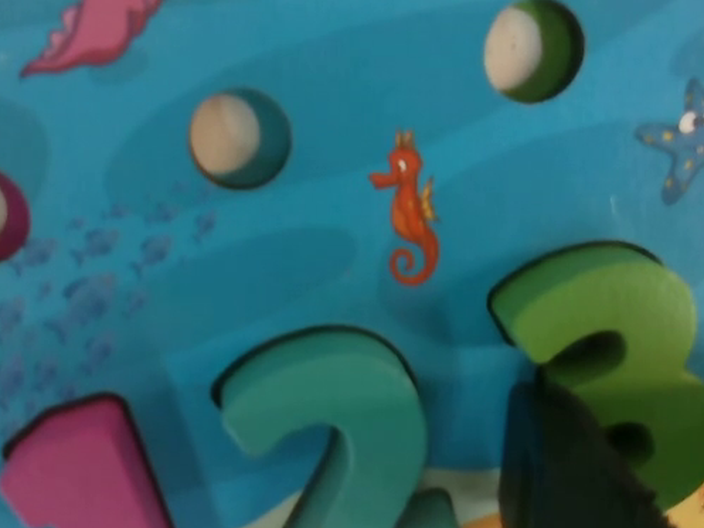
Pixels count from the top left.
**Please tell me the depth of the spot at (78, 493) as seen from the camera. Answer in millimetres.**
Somewhere near 114 millimetres.

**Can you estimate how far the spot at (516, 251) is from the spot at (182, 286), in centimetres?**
Around 4.5 centimetres.

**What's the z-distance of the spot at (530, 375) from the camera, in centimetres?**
Estimated at 12.3 centimetres.

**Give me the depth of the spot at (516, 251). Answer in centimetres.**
Around 11.6 centimetres.

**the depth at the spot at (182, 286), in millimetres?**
112 millimetres from the camera.

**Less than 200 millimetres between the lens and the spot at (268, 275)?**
Yes.

